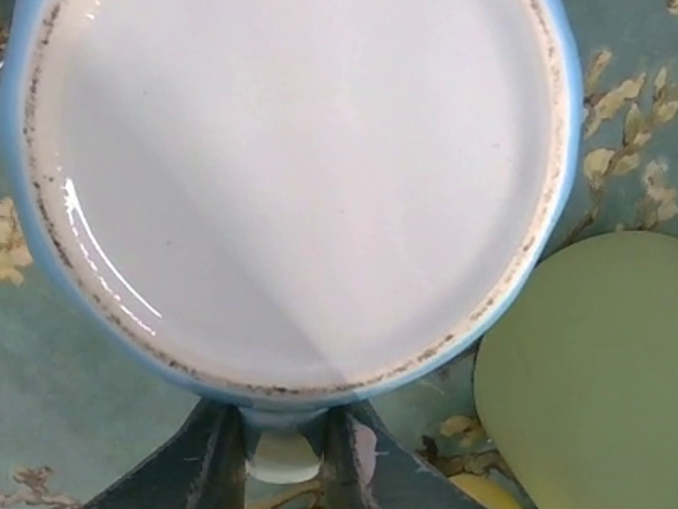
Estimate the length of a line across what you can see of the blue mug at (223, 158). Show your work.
True span ≈ 7.5 cm
Edge pixels: (4, 158), (577, 158)
Apparent span = 577 - 4 = 573 px
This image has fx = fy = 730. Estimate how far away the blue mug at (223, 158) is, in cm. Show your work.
Depth = focal length * true span / apparent span = 730 * 7.5 / 573 = 9.6 cm
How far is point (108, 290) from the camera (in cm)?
9.8
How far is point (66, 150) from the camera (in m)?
0.091
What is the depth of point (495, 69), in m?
0.093
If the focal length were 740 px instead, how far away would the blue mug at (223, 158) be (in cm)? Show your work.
Depth = focal length * true span / apparent span = 740 * 7.5 / 573 = 9.7 cm
